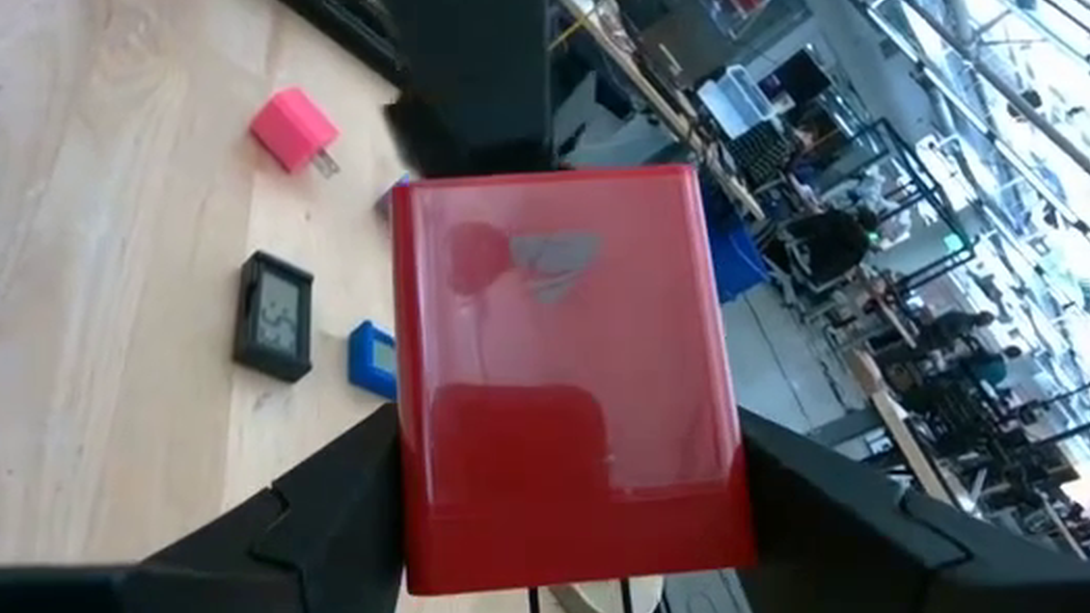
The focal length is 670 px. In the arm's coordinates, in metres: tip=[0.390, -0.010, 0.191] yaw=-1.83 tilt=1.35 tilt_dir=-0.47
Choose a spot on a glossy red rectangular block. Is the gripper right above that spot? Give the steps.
Glossy red rectangular block: pixel (578, 458)
Going straight down, the gripper lands at: (561, 426)
Offset right in the picture: about -0.010 m (measured in the arm's xy plane; from this camera angle, the point appears right of the landing spot)
Offset up in the picture: about -0.018 m
Picture right, in the arm's axes = (cos(yaw), sin(yaw)) = (cos(-1.83), sin(-1.83)) = (-0.256, -0.967)
Picture up, in the arm's axes = (-sin(yaw), cos(yaw)) = (0.967, -0.256)
Move = offset right * picture right + offset up * picture up = -0.010 * (-0.256, -0.967) + (-0.018) * (0.967, -0.256) = (-0.015, 0.014) m
Goal = tip + move = (0.390, -0.010) + (-0.015, 0.014) = (0.375, 0.004) m
Distance to move = sqrt((-0.015)^2 + 0.014^2) = 0.021 m
Lined up (within 0.02 m)? 0.021 >= 0.02, so no
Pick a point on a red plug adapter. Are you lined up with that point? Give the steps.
Red plug adapter: pixel (295, 131)
Going straight down, the gripper lands at: (561, 426)
Offset right in the picture: about -0.039 m
Offset up in the picture: about 0.308 m
Picture right, in the arm's axes = (cos(yaw), sin(yaw)) = (cos(-1.83), sin(-1.83)) = (-0.256, -0.967)
Picture up, in the arm's axes = (-sin(yaw), cos(yaw)) = (0.967, -0.256)
Move = offset right * picture right + offset up * picture up = -0.039 * (-0.256, -0.967) + 0.308 * (0.967, -0.256) = (0.308, -0.041) m
Goal = tip + move = (0.390, -0.010) + (0.308, -0.041) = (0.698, -0.051) m
Distance to move = sqrt(0.308^2 + (-0.041)^2) = 0.311 m
Lined up (within 0.02 m)? 0.311 >= 0.02, so no
